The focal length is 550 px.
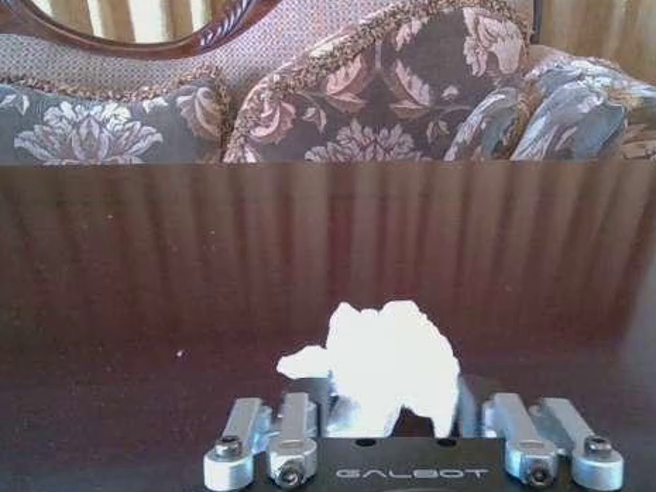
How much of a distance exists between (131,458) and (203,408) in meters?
0.031

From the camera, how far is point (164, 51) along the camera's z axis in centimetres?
150.8

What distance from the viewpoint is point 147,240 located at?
13.14 inches

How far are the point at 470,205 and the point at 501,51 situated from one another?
104.2cm

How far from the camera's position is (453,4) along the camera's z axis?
1257 millimetres

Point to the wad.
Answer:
[380, 357]

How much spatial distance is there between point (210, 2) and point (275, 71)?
794 millimetres

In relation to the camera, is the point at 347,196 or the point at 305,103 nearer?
the point at 347,196

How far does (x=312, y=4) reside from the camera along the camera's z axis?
56.95 inches

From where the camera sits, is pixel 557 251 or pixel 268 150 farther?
pixel 268 150

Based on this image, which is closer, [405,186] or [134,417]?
[134,417]

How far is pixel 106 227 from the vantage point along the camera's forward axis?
34.8 cm

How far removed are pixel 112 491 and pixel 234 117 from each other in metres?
1.299

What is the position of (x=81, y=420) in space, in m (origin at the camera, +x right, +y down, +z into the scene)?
(-0.093, 0.067, 0.213)

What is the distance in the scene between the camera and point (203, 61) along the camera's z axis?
1.492 meters

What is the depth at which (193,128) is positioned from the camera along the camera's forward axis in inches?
53.56

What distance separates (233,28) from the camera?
1.503 meters

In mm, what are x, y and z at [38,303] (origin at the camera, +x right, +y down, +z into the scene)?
(-141, 29, 279)
